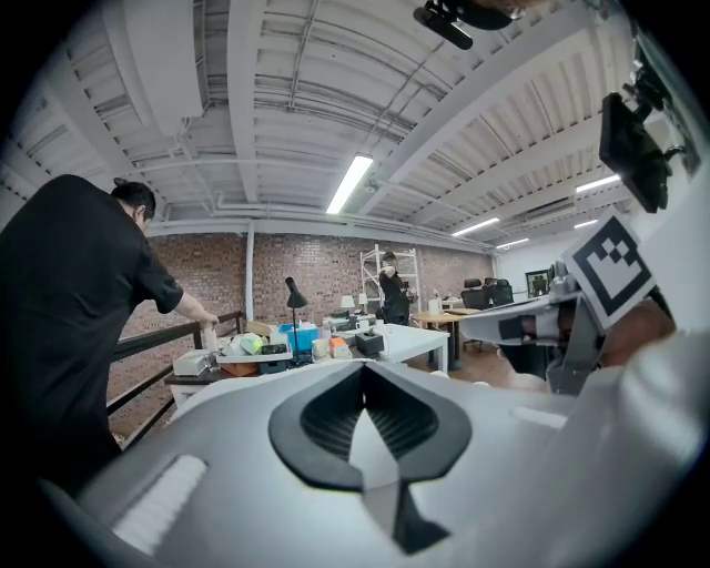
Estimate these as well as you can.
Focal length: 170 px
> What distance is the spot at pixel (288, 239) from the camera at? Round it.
I'd say 3.0 m.
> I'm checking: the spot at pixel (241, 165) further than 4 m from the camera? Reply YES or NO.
NO
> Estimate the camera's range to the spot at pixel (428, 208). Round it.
It's about 3.4 m away.
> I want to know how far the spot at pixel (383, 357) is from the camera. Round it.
Roughly 0.9 m.
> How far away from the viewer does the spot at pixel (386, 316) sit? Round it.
Looks like 2.0 m.
